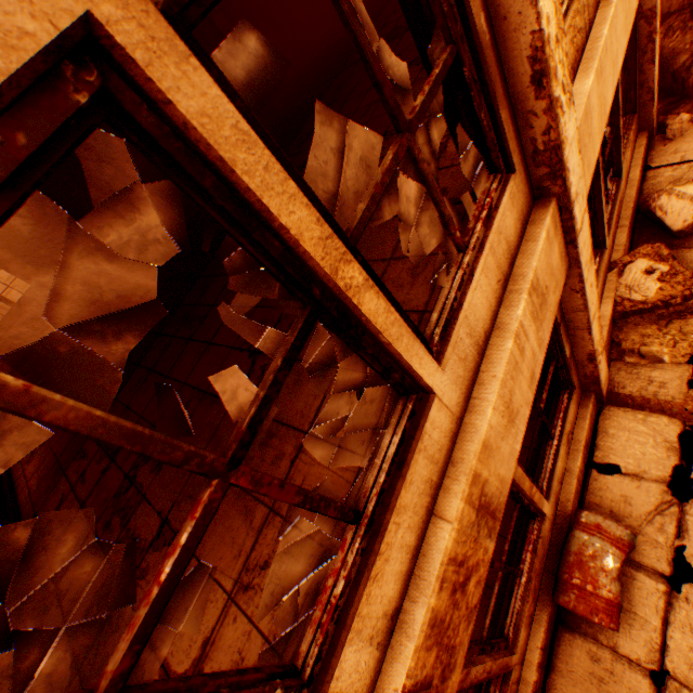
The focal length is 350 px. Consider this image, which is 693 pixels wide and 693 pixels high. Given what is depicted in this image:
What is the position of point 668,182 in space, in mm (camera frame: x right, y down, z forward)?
(5102, -2598, 5488)

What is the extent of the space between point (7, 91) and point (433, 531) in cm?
197

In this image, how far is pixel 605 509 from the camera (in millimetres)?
3971

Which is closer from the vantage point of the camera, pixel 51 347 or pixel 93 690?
pixel 93 690

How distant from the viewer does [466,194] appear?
2.98 m

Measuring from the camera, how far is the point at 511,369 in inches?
79.3

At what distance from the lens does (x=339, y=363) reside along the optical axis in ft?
9.08

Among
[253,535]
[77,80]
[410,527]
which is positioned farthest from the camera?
[253,535]

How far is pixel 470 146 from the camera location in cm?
227

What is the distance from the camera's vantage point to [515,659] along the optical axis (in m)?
3.24

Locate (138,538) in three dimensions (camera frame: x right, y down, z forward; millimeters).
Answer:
(-1835, 1692, 3051)

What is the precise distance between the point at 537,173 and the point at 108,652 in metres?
4.51

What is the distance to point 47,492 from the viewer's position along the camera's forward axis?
15.4 feet

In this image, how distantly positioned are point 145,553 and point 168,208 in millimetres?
7102

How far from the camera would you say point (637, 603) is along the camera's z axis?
3.47 meters

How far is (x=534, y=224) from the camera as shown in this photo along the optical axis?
2307 millimetres

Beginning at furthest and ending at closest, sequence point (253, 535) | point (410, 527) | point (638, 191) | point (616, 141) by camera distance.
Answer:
point (638, 191) > point (616, 141) > point (253, 535) > point (410, 527)

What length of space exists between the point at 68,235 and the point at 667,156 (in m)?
12.1

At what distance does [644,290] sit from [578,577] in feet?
12.4

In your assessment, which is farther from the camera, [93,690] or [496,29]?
[496,29]

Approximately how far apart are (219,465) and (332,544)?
4.47 feet

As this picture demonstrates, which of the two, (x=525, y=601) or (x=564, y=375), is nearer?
(x=525, y=601)

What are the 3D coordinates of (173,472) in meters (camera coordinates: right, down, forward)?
(-1.63, 1.19, 3.27)
